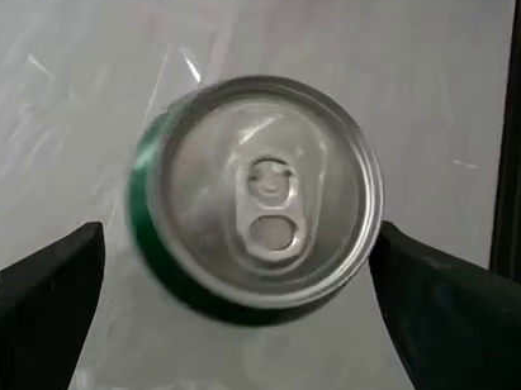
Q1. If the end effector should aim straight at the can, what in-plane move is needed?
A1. Right 0.6 cm / up 1.3 cm

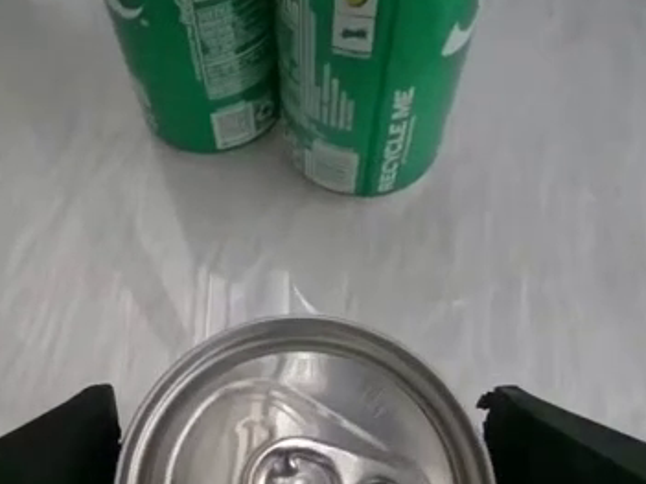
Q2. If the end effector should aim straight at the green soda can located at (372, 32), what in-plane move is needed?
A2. Right 2.4 cm / up 6.9 cm

